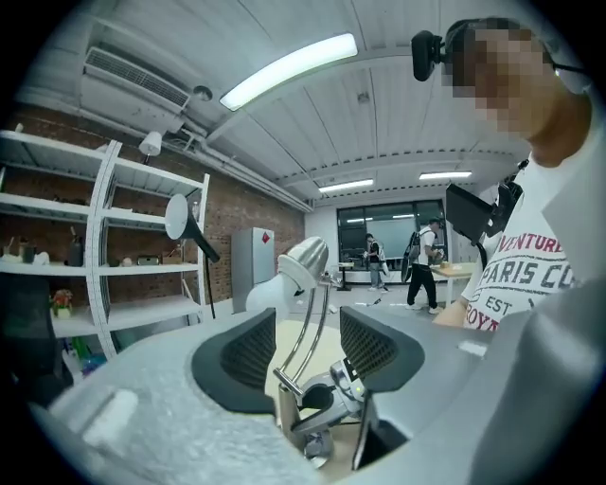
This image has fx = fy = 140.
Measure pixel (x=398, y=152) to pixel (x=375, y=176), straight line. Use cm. 90.4 cm
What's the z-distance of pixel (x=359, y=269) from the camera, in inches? 159.7 in
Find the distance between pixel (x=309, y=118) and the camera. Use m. 1.452 m
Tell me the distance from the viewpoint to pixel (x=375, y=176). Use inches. 111.5 in
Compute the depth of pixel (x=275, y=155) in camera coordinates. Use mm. 2209 mm
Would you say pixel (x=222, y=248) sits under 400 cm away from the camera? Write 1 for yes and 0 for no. 1
